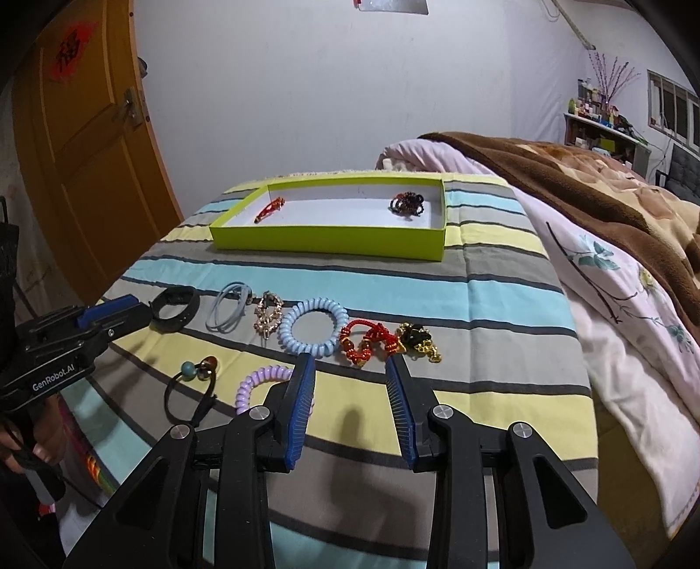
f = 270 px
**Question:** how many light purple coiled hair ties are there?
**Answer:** just one

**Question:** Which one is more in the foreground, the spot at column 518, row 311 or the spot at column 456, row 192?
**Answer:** Looks like the spot at column 518, row 311.

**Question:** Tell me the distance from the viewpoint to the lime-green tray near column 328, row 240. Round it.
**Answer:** That's 26cm.

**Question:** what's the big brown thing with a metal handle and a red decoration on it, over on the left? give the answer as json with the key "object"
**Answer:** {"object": "door"}

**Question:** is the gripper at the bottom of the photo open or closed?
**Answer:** it's open

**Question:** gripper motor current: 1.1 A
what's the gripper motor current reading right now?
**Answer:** 1.1 A

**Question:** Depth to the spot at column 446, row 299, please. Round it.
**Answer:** Somewhere near 20cm.

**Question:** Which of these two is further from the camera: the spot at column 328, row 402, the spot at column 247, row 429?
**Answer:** The spot at column 328, row 402, I'd say.

